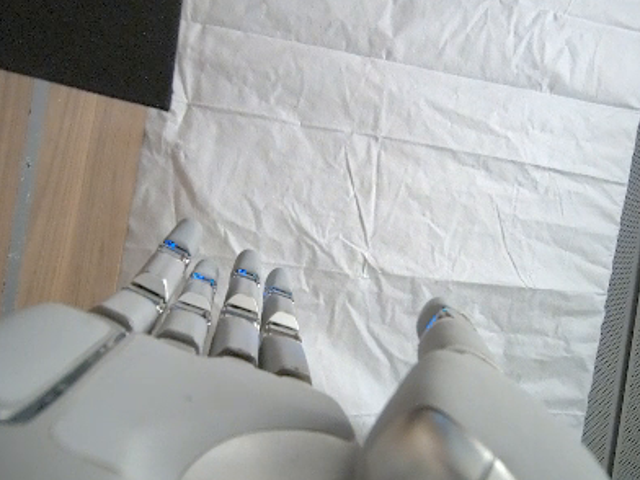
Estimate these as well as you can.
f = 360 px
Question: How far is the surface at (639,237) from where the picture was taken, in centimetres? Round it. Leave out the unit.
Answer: 140

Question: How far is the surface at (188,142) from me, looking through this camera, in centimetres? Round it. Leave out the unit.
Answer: 52

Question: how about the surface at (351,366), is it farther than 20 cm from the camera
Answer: yes

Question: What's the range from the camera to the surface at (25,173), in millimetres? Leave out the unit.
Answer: 243

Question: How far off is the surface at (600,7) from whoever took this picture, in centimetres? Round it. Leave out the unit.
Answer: 70

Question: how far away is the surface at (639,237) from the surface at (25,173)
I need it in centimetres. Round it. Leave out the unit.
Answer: 178

